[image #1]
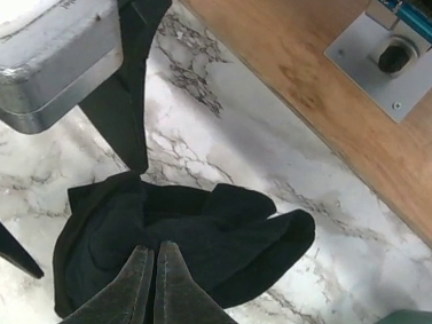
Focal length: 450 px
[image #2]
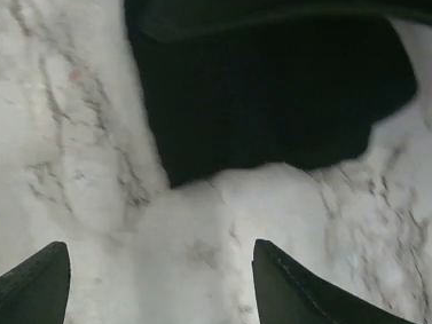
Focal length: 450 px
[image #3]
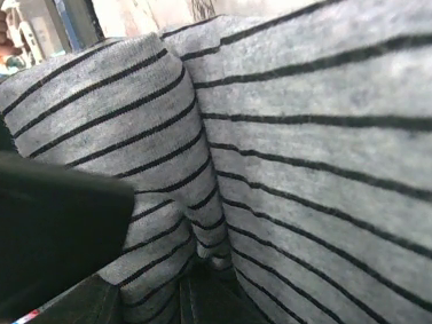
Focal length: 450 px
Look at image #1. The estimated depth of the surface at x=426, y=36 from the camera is 19.3 cm.
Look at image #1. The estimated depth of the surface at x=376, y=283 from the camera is 43.4 cm.
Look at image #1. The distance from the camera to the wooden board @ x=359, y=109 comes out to 45.1 cm.
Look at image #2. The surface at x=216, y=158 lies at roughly 21.2 cm from the camera.
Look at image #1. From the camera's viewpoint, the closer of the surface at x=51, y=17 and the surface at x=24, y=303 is the surface at x=51, y=17.
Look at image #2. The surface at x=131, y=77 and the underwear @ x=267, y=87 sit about 6.5 cm from each other.
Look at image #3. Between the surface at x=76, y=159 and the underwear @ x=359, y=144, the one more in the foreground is the underwear @ x=359, y=144.
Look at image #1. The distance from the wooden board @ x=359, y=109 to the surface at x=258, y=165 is 11.2 cm.
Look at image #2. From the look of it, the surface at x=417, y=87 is 23.0 cm from the camera.
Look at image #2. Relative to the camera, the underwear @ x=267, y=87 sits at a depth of 20.1 cm.
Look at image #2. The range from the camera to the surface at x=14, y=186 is 20.9 cm.
